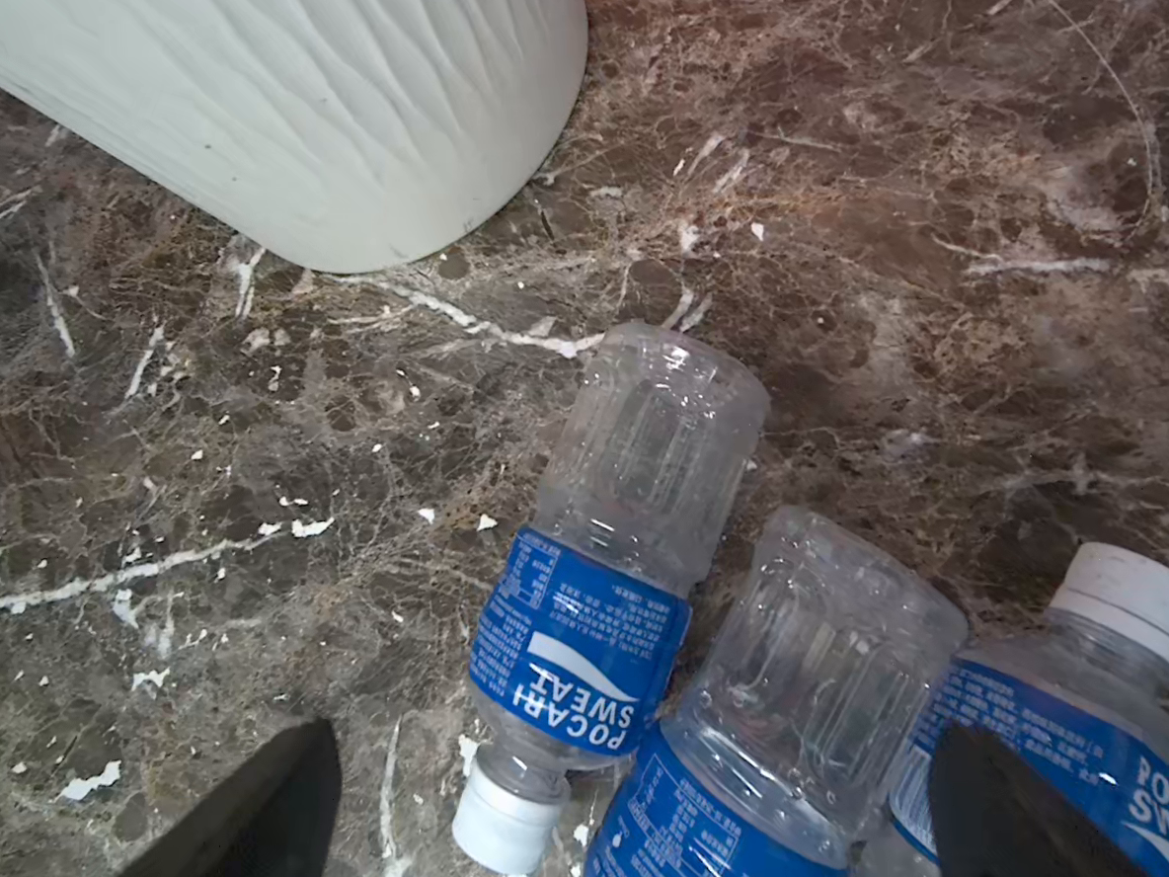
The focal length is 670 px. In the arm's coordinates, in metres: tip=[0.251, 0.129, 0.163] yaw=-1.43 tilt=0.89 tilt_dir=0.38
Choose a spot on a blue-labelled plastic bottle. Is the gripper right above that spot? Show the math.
Blue-labelled plastic bottle: at (1060, 690)
Going straight down, the gripper lands at: (719, 719)
Offset right in the picture ~ 0.085 m
Offset up in the picture ~ 0.006 m
Picture right, in the arm's axes = (cos(yaw), sin(yaw)) = (cos(-1.43), sin(-1.43)) = (0.140, -0.990)
Picture up, in the arm's axes = (-sin(yaw), cos(yaw)) = (0.990, 0.140)
Move = offset right * picture right + offset up * picture up = 0.085 * (0.140, -0.990) + 0.006 * (0.990, 0.140) = (0.018, -0.083) m
Target = tip + move = (0.251, 0.129) + (0.018, -0.083) = (0.269, 0.046) m
Distance to move = sqrt(0.018**2 + (-0.083)**2) = 0.085 m
Lined up (within 0.02 m)? 0.085 >= 0.02, so no
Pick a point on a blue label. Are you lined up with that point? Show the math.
Blue label: at (580, 632)
Going straight down, the gripper lands at: (719, 719)
Offset right in the picture ~ -0.038 m
Offset up in the picture ~ 0.021 m
Picture right, in the arm's axes = (cos(yaw), sin(yaw)) = (cos(-1.43), sin(-1.43)) = (0.140, -0.990)
Picture up, in the arm's axes = (-sin(yaw), cos(yaw)) = (0.990, 0.140)
Move = offset right * picture right + offset up * picture up = -0.038 * (0.140, -0.990) + 0.021 * (0.990, 0.140) = (0.015, 0.041) m
Target = tip + move = (0.251, 0.129) + (0.015, 0.041) = (0.266, 0.170) m
Distance to move = sqrt(0.015**2 + 0.041**2) = 0.044 m
Lined up (within 0.02 m)? 0.044 >= 0.02, so no
